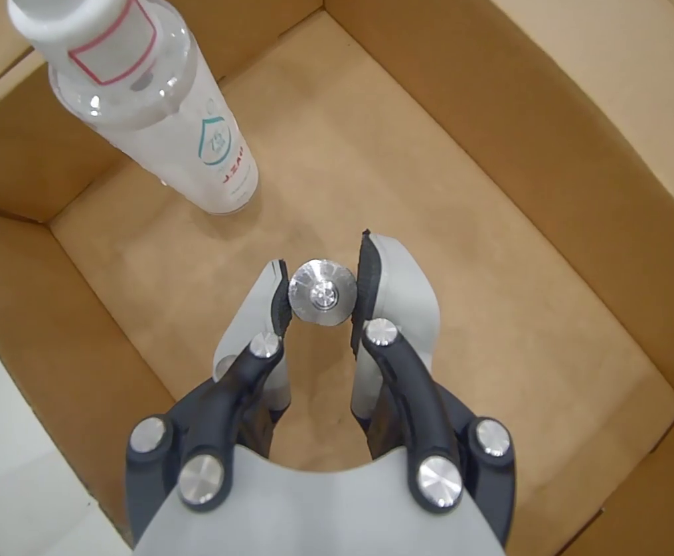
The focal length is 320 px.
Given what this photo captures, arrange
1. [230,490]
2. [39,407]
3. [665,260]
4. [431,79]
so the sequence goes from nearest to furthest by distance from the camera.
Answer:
[230,490] < [39,407] < [665,260] < [431,79]

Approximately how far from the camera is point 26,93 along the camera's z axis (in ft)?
0.360

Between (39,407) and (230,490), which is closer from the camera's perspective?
(230,490)

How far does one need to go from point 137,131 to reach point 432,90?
14.0 centimetres

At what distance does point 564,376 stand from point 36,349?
0.778 ft

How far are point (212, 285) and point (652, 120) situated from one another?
0.206 m

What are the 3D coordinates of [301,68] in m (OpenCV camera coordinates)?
(-0.021, -0.118, 0.171)

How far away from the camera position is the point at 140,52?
6.8 centimetres

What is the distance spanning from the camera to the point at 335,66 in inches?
6.77

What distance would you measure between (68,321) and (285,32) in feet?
0.611

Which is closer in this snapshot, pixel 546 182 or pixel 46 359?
pixel 46 359

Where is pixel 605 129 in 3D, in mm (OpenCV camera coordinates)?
(99, -54, 109)

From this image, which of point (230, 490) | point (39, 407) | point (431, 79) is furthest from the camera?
point (431, 79)

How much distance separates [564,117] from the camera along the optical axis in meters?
0.117

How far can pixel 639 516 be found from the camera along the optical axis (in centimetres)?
14.1

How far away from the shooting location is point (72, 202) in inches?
6.45

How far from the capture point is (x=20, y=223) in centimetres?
14.8

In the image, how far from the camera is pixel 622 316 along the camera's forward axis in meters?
0.162

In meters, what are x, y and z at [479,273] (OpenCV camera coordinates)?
(0.074, -0.002, 0.167)

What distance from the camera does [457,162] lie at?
170 mm

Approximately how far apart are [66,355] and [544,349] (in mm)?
220

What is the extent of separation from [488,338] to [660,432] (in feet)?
0.369
